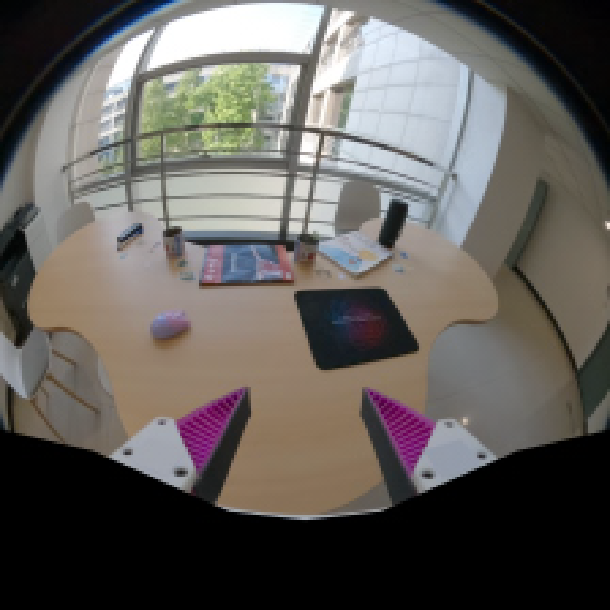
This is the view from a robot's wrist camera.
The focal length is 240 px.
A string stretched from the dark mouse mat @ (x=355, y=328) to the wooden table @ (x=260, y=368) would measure 266 mm.
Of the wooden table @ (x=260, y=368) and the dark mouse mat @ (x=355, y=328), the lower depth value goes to the wooden table.
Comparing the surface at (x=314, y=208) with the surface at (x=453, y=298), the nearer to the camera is the surface at (x=453, y=298).
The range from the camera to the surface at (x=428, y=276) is 866 mm.
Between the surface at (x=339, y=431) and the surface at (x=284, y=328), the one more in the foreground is the surface at (x=339, y=431).
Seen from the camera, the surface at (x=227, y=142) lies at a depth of 1503 mm.
